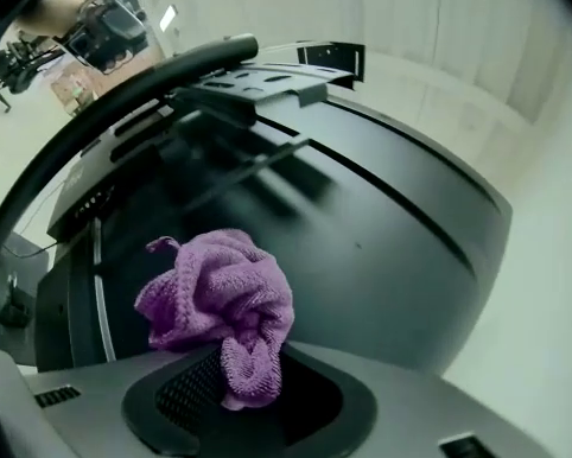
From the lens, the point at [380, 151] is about 23.0cm away.
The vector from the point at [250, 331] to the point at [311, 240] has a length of 9.1cm.
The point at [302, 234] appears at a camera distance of 16.0cm.
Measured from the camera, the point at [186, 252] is 9.1cm away.
